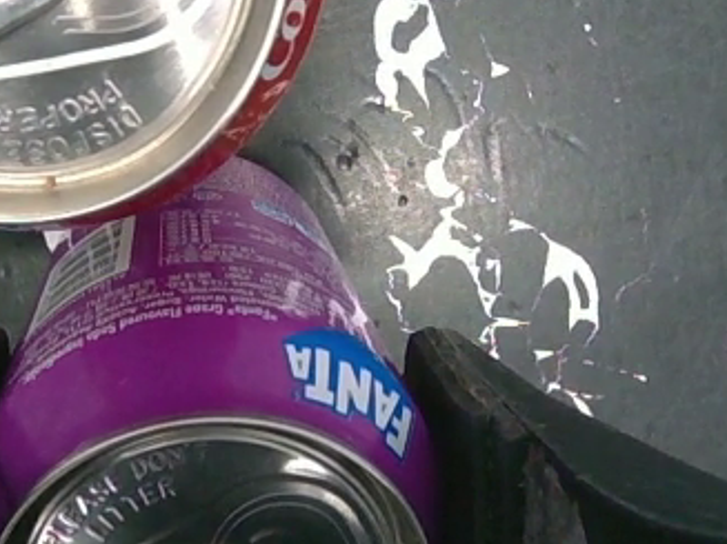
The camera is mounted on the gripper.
Prompt: Give the straight-line distance between the purple grape Fanta can and the tool tip. Give it in cm. Digits only.
Response: 5

